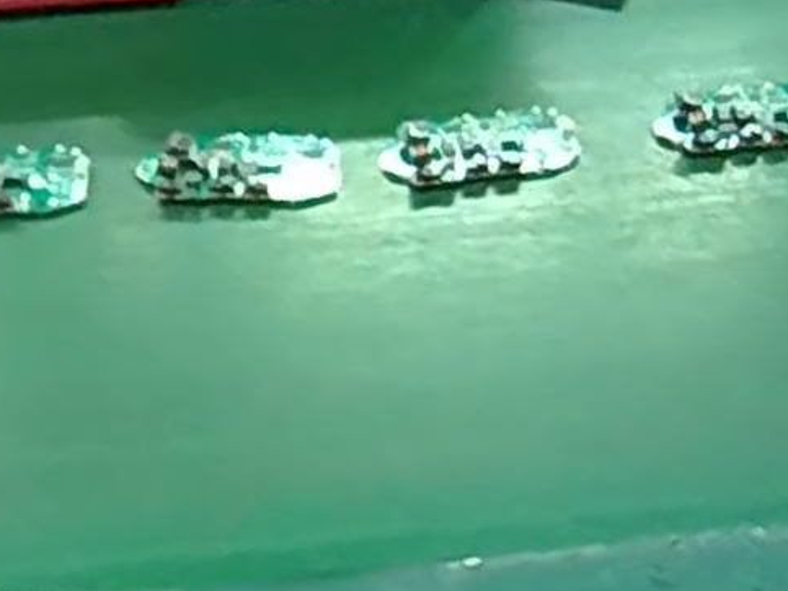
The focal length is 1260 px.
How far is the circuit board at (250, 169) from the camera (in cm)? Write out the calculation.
Edges: (134, 170), (341, 170)
Physical size ≈ 10.3 cm
Size in the image = 341 − 134 = 207 px
Depth = focal length × physical size ÷ size in the image = 1260 × 10.3 ÷ 207 = 62.7 cm
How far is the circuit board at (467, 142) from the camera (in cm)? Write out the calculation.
Edges: (377, 161), (579, 138)
Physical size ≈ 10.4 cm
Size in the image = √((579 − 377)² + (161 − 138)²) = 203 px
Depth = focal length × physical size ÷ size in the image = 1260 × 10.4 ÷ 203 = 64.6 cm
